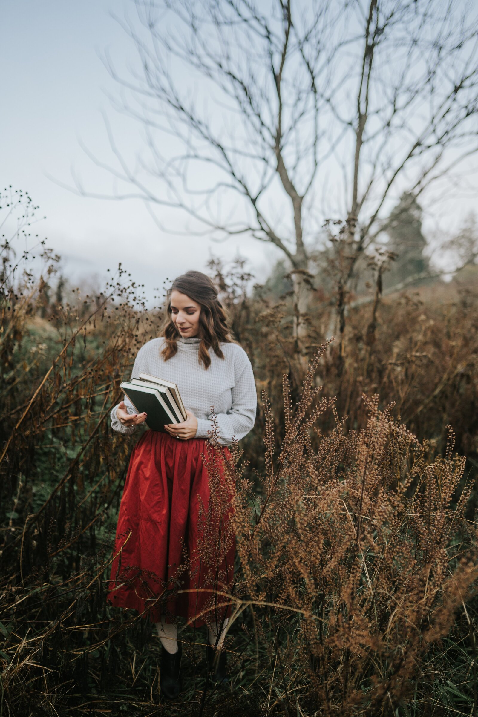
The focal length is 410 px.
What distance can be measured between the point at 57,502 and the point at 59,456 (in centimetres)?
110

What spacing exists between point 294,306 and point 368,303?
298 centimetres

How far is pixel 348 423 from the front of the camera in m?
3.44

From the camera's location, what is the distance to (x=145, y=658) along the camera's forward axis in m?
2.16

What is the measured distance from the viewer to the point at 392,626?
1286 mm

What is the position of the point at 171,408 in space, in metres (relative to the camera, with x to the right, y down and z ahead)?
(-0.31, 0.23, 1.84)

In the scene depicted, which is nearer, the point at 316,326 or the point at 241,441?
the point at 241,441

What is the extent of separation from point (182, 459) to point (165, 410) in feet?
0.97

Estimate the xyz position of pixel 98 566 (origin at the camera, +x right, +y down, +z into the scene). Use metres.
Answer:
(-0.88, 1.30, 2.55)

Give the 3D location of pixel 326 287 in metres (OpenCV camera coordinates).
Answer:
(1.72, -1.39, 8.02)

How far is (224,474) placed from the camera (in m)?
1.59

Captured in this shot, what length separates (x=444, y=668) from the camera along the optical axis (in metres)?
1.72

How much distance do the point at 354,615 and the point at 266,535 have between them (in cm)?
52

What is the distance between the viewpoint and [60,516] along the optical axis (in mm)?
2523

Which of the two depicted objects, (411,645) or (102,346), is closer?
(411,645)

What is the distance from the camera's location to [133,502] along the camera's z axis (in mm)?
2027

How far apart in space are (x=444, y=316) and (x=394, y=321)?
66 centimetres

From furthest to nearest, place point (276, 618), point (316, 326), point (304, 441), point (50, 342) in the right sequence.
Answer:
1. point (50, 342)
2. point (316, 326)
3. point (276, 618)
4. point (304, 441)

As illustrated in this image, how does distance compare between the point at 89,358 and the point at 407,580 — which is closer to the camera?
the point at 407,580

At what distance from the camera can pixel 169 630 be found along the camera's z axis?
1.98 meters

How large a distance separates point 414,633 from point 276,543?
0.53 metres

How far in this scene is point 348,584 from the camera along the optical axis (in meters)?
1.21

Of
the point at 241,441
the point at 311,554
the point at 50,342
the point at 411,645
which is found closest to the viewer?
the point at 411,645
